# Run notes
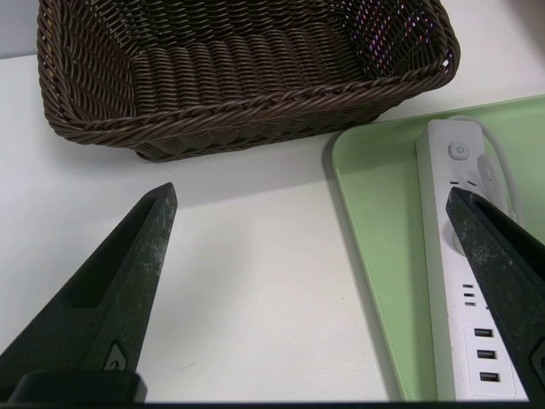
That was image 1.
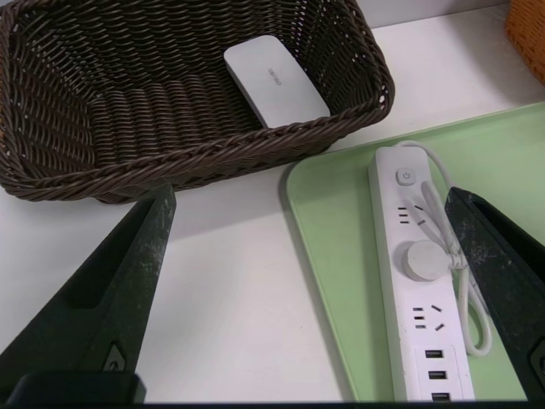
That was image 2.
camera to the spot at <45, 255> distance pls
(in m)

0.333 m.

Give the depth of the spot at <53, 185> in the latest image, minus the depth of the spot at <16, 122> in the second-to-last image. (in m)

-0.118 m.

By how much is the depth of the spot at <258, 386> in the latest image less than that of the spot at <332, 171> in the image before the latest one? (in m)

0.056 m.

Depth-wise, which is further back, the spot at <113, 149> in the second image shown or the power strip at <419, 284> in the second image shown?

The spot at <113, 149> in the second image shown.

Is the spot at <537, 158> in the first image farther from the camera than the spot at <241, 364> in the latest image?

Yes.

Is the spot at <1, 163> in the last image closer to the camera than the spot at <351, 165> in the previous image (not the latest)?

Yes.

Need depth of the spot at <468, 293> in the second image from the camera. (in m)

0.297 m.

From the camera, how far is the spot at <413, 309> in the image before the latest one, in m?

0.284 m.

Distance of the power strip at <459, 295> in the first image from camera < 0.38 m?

Yes.

